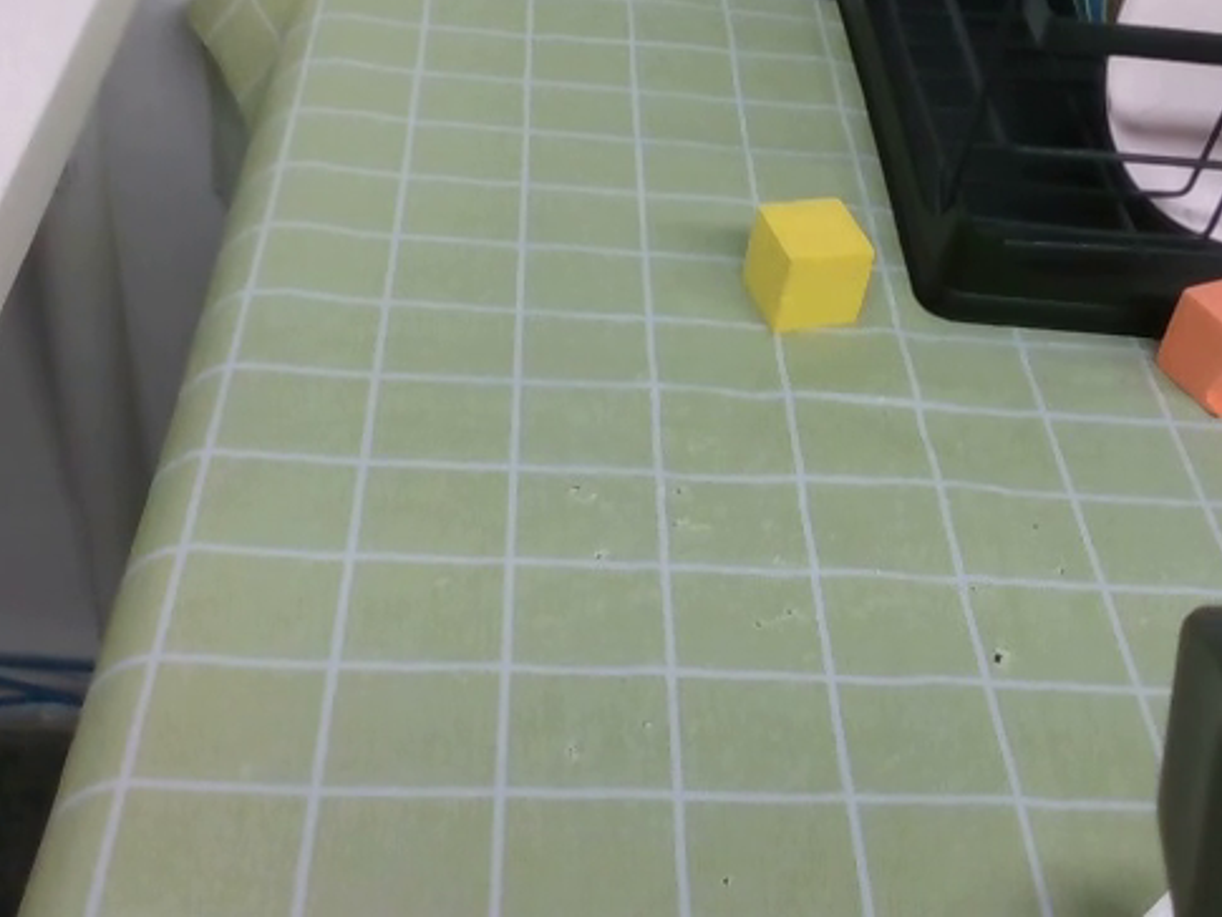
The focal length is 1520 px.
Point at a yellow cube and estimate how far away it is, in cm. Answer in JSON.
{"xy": [807, 263], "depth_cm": 57.6}
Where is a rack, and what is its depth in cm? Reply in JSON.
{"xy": [1026, 225], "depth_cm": 59.8}
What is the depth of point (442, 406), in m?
0.542
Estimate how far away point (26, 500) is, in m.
1.151
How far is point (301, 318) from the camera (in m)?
0.572
